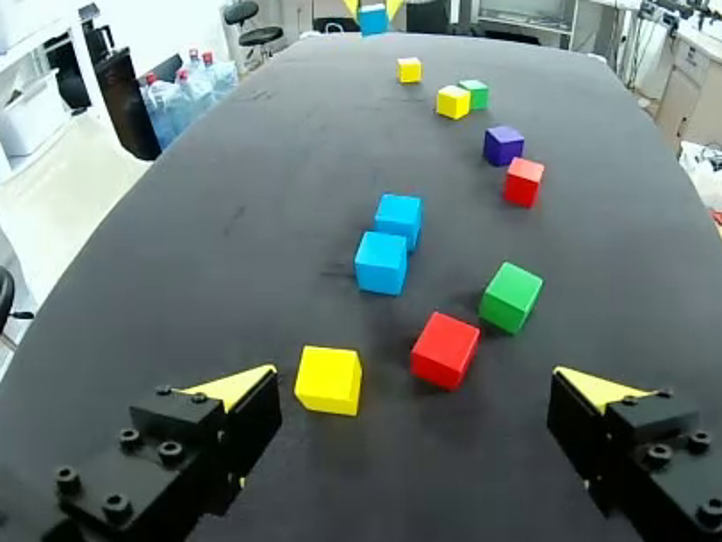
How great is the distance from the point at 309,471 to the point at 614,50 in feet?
9.878

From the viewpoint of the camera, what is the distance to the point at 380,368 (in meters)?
0.232

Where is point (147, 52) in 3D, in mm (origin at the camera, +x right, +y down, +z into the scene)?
(-1458, -1346, 1848)

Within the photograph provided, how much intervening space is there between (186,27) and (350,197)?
2.715m

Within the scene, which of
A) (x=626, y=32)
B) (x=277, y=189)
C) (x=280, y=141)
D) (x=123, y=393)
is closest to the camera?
(x=123, y=393)

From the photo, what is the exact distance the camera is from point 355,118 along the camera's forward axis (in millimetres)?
446

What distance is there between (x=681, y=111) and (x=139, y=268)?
2266 mm

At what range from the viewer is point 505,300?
22.0 cm

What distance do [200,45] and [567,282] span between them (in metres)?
2.962

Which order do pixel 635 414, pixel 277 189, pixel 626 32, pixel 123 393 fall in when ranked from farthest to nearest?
1. pixel 626 32
2. pixel 277 189
3. pixel 123 393
4. pixel 635 414

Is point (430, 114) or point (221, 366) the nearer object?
point (221, 366)

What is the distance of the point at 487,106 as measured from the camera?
44.8 centimetres

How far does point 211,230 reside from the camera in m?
0.329

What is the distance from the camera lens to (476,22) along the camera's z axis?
2181 mm

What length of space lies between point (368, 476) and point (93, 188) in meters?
1.243

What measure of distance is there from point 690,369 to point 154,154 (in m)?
2.210

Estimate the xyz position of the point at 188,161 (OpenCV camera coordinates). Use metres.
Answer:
(-0.219, -0.129, 0.418)

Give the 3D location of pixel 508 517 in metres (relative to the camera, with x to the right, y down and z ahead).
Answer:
(0.073, 0.137, 0.160)

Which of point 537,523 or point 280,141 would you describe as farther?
point 280,141

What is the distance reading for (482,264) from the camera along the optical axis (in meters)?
0.277

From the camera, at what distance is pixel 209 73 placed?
171.8cm

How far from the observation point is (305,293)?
276mm

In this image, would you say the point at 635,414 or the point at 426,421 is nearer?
the point at 635,414
